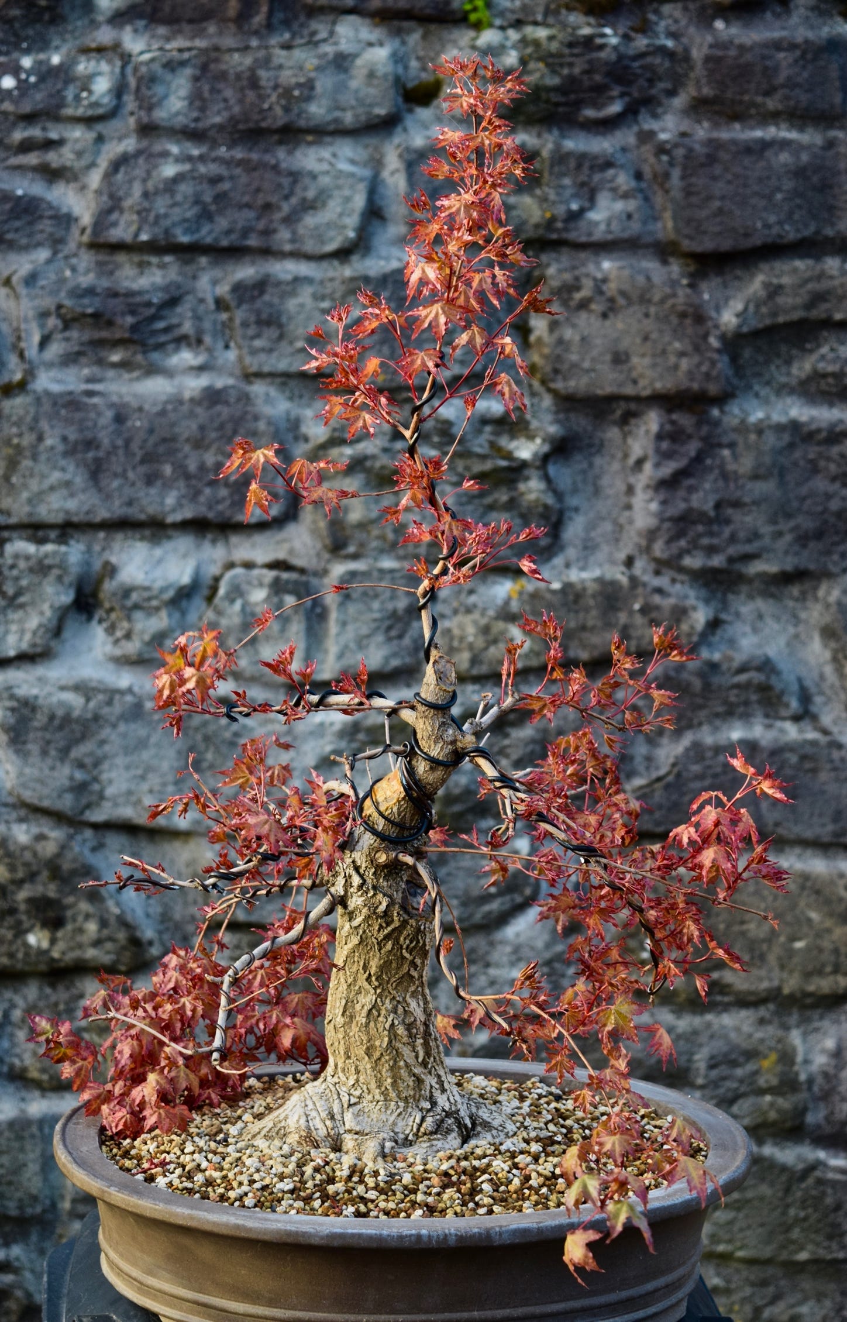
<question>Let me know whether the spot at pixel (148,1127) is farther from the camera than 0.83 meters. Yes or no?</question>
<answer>Yes</answer>
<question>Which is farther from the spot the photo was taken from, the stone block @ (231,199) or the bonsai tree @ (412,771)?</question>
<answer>The stone block lies farther out.</answer>
